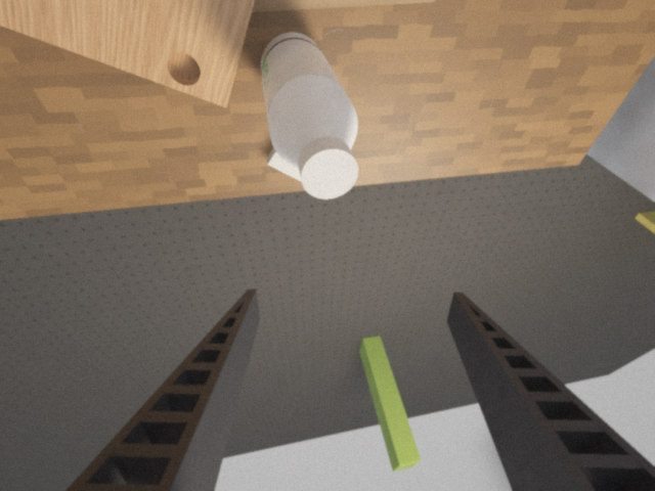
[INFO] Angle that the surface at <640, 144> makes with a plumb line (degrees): 0
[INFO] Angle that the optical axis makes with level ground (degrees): 42
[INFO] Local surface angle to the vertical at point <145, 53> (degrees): 90
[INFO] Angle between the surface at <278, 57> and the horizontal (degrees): 90
